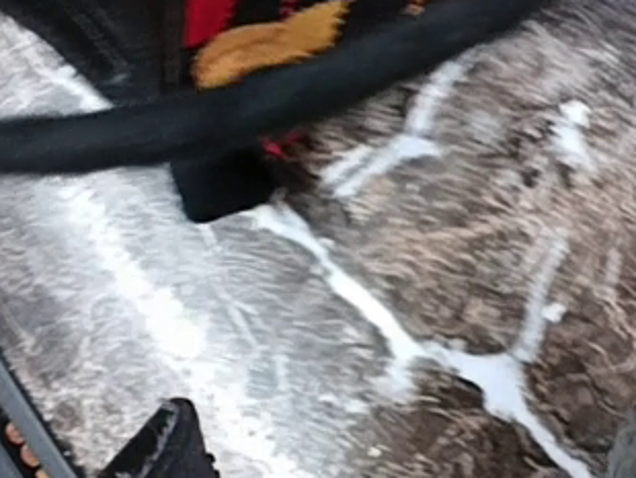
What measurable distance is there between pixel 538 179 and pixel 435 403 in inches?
2.58

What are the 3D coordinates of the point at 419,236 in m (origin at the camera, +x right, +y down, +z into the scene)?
(0.027, -0.001, 0.184)

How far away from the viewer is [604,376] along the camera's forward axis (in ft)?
0.568

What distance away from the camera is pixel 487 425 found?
17.7cm

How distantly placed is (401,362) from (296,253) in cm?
4.0

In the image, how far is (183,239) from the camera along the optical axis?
0.195 meters

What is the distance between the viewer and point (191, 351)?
0.630 ft

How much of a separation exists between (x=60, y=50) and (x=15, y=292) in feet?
0.265

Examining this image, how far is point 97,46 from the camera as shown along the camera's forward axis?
0.161m

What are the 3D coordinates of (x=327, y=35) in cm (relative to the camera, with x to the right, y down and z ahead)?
(0.2, -5.4, 18.3)

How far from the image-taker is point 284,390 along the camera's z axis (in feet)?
0.612

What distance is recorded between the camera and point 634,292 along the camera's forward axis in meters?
0.174

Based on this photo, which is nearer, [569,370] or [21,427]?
[569,370]

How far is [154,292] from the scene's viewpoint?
0.640ft

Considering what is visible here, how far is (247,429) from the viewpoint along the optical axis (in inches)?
7.38

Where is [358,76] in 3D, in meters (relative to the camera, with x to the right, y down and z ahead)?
(0.004, -0.017, 0.073)

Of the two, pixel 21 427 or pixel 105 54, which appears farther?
pixel 21 427

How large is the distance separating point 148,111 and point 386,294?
12.0 cm

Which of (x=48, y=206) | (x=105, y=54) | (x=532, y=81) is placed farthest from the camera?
(x=48, y=206)

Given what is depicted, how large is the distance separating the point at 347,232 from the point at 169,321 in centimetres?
5.6

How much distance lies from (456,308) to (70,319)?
0.111m

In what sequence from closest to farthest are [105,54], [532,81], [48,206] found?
1. [105,54]
2. [532,81]
3. [48,206]
